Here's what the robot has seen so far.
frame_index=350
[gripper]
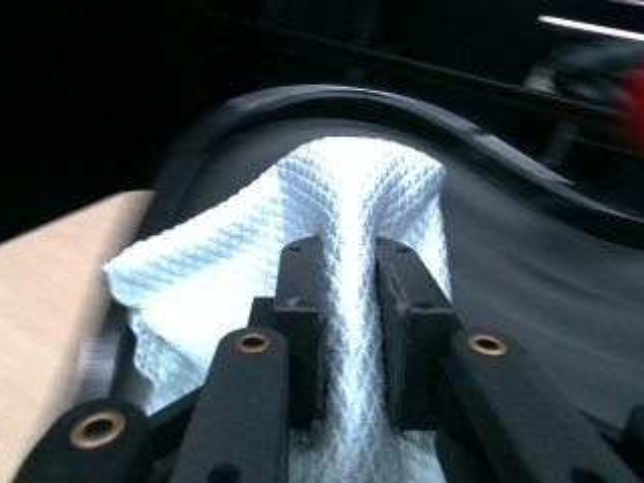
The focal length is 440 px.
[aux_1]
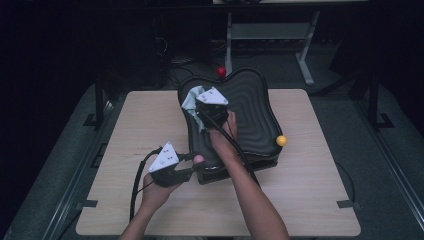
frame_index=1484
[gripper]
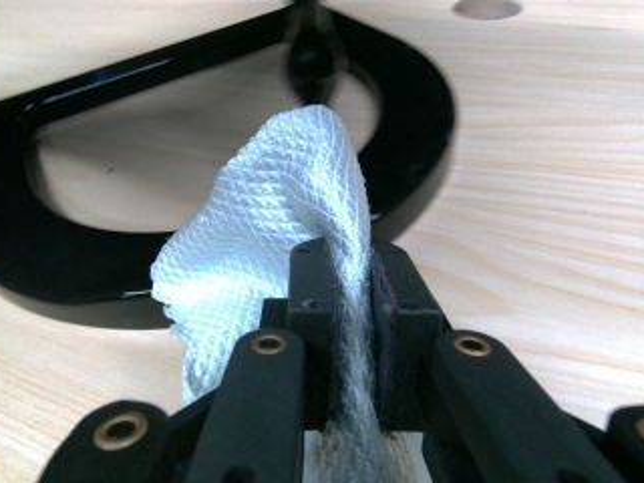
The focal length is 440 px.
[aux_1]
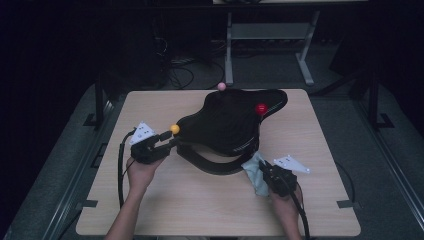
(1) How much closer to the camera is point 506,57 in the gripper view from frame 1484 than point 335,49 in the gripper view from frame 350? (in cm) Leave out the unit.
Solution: 74.6
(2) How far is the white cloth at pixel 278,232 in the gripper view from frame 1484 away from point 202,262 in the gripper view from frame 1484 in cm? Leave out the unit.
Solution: 2.6
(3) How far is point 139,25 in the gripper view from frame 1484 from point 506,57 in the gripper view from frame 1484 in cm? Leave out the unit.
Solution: 30.4
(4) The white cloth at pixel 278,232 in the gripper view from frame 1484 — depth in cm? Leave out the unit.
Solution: 11.7
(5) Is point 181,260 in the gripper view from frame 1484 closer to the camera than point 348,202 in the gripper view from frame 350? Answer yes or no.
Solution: no
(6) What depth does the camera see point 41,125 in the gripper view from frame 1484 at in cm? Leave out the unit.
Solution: 26.8
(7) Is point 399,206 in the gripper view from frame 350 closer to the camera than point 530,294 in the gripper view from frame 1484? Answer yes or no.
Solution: yes
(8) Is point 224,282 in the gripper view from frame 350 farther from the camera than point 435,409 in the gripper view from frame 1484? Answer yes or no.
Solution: yes
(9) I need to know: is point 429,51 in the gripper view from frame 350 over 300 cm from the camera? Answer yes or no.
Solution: no
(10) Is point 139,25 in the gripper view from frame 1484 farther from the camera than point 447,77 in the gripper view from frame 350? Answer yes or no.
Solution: no
